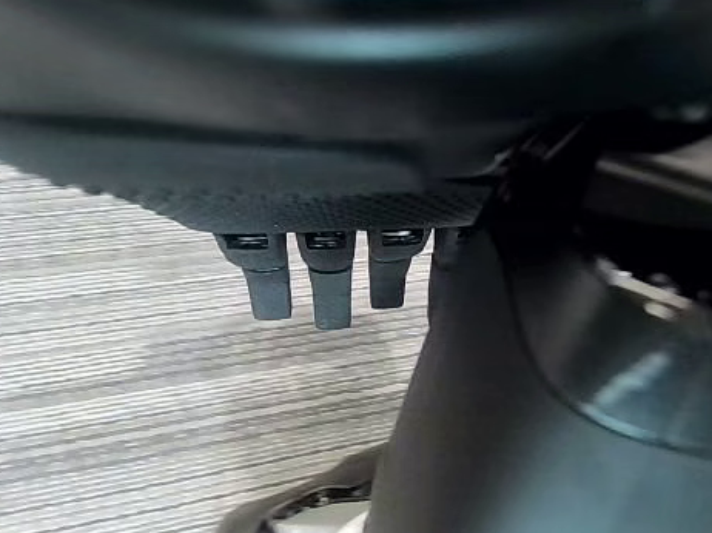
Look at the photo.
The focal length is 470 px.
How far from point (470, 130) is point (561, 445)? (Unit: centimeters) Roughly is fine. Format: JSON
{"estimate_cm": 4}
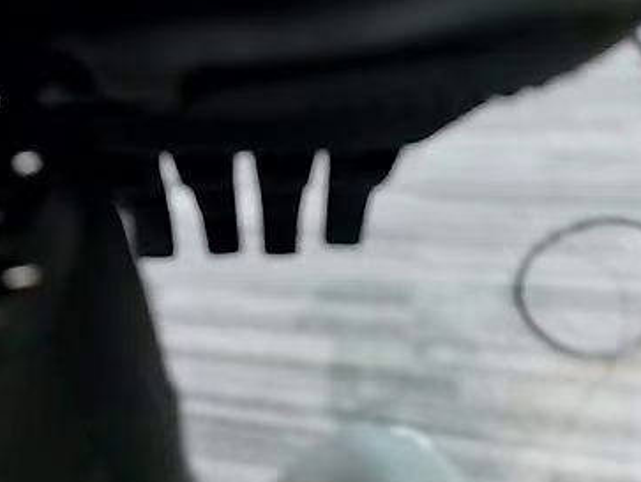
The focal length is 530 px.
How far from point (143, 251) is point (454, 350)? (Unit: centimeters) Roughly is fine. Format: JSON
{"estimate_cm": 50}
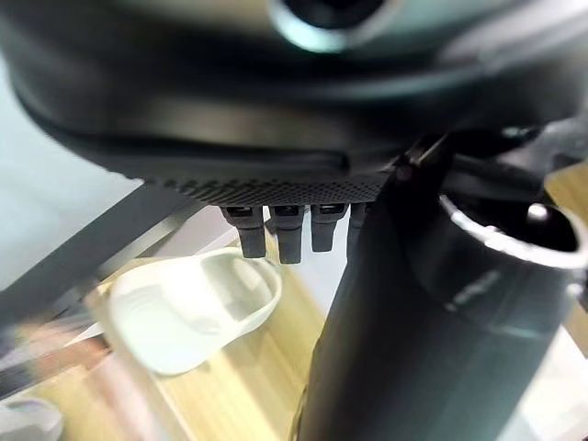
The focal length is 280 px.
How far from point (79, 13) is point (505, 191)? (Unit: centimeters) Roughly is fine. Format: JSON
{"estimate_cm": 8}
